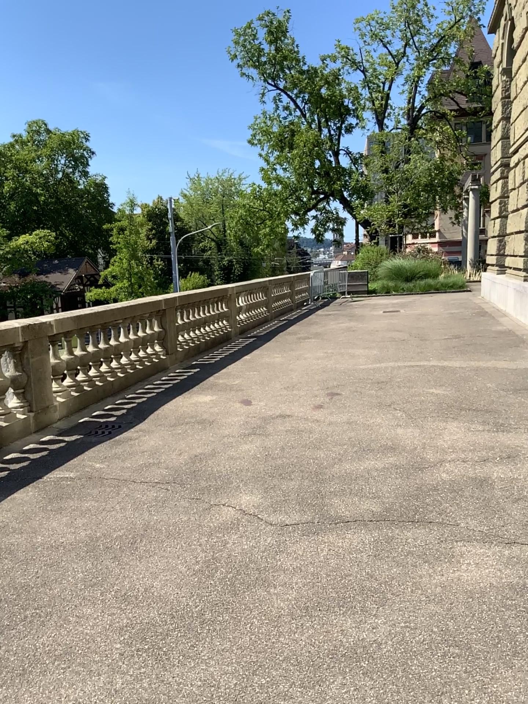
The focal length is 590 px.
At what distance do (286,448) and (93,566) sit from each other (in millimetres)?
2050

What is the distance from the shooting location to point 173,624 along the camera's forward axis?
246 centimetres

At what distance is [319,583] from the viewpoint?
8.84 feet

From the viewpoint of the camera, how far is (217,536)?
3207 mm

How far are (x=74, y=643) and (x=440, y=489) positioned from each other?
226cm

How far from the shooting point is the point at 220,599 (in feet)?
8.57

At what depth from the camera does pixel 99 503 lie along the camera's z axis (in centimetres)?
376

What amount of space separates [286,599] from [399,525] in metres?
0.90

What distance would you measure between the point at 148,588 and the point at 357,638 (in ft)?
3.32

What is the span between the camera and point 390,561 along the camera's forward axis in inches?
112

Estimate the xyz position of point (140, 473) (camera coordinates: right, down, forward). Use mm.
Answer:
(-907, 952, 4328)

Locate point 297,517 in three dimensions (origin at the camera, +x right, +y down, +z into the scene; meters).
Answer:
(0.20, 1.00, 3.39)

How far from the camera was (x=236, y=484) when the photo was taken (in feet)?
13.1

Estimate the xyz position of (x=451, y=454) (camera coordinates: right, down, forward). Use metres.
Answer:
(1.36, 0.79, 4.22)

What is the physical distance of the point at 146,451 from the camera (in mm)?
4953

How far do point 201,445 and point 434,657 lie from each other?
308 centimetres

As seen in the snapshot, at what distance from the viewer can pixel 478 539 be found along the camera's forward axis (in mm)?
2984
